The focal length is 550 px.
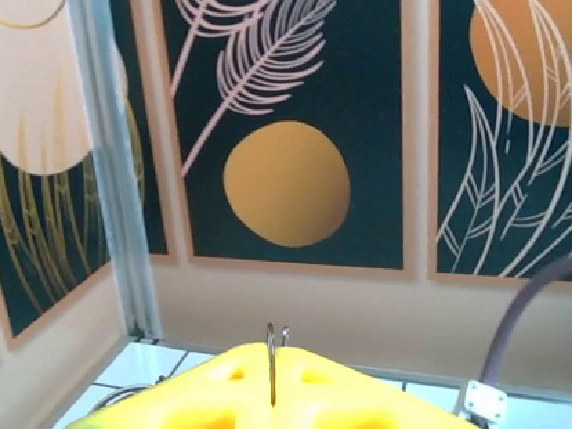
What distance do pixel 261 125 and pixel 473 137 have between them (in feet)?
0.873

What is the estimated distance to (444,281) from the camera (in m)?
0.737

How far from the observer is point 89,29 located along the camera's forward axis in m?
0.706

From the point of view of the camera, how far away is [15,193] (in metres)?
0.629

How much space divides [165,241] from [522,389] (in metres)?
0.537

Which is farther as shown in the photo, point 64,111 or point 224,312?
point 224,312

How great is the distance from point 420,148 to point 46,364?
547 mm

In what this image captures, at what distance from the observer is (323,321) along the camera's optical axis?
31.76 inches

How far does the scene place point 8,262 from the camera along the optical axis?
0.625 metres

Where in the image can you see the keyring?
(271, 356)

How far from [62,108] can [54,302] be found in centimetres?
25.3

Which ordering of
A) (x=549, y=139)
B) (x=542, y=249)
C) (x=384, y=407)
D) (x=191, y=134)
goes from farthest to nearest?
(x=191, y=134) > (x=542, y=249) > (x=549, y=139) > (x=384, y=407)

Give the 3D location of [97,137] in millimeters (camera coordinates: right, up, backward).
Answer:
(-270, 110, -766)

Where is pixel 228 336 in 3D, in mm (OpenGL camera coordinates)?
(-90, -190, -865)

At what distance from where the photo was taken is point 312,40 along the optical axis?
2.175 feet

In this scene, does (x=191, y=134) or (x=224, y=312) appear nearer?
(x=191, y=134)

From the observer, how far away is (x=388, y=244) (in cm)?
74.1

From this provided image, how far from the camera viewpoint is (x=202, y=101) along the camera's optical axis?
733mm
